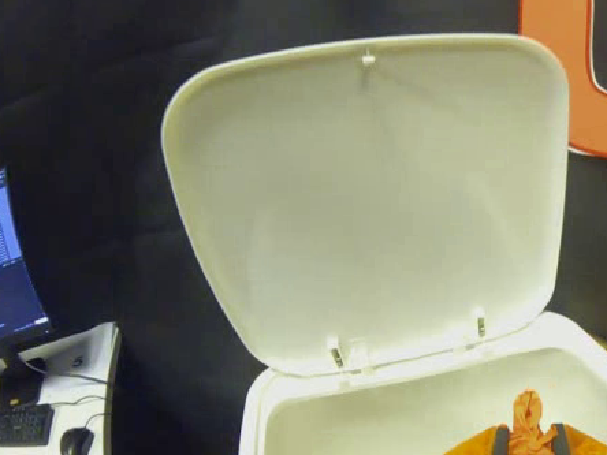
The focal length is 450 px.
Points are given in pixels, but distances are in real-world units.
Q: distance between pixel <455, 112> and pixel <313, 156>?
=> approx. 7.2 cm
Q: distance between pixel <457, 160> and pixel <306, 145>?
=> approx. 7.6 cm
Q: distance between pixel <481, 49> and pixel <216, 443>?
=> approx. 120.6 cm
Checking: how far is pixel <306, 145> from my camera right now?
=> approx. 20.3 cm
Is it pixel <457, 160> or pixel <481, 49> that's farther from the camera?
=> pixel <457, 160>
